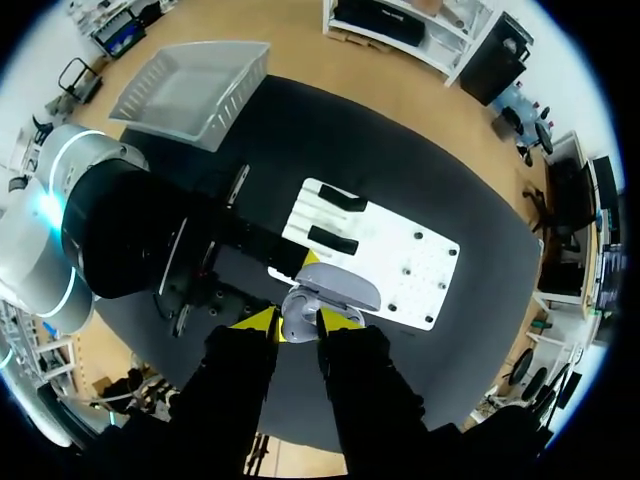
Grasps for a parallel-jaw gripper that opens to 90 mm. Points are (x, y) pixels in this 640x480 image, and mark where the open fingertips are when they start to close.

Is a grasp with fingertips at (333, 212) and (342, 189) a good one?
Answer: Yes

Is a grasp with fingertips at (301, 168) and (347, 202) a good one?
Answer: No

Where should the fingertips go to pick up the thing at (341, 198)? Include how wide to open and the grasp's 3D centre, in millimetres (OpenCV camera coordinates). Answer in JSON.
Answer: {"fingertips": [[335, 214], [345, 189]], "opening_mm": 41, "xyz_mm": [51, -47, 306]}

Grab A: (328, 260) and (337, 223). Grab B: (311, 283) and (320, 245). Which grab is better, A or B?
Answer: A

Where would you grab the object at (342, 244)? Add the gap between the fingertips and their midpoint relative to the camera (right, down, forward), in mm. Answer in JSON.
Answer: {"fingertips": [[325, 254], [335, 227]], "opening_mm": 41, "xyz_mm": [36, 11, 300]}

